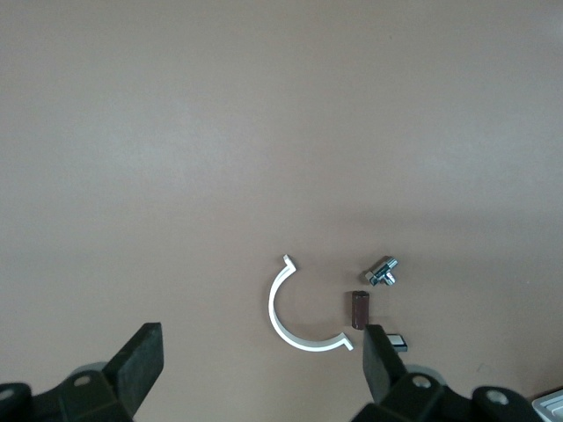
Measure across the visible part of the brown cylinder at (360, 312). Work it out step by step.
True size: about 6.5 cm
Edge pixels: (360, 291), (360, 329)
Apparent size = 329 - 291 = 38 px
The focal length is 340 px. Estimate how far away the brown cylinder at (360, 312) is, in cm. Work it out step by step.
Distance from the camera = focal length * true size / apparent size = 340 * 6.5 / 38 = 58.2 cm
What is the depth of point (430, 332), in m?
0.611
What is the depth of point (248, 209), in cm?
58.7
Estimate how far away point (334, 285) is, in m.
0.601
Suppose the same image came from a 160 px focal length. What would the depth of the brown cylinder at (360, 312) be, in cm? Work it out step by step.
Distance from the camera = focal length * true size / apparent size = 160 * 6.5 / 38 = 27.4 cm
